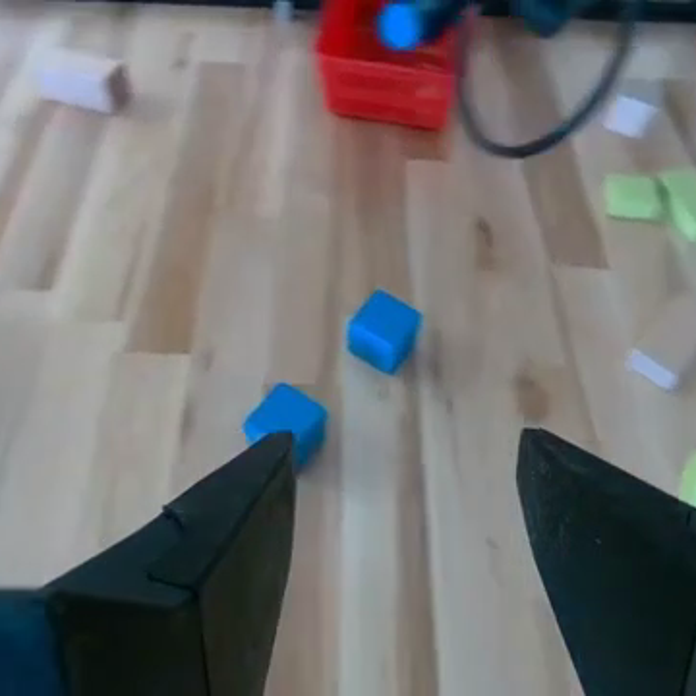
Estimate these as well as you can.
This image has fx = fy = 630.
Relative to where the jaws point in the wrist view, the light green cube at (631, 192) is 1.2 cm up.
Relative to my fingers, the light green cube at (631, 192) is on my right.
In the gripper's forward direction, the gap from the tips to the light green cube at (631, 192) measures 35.8 cm.
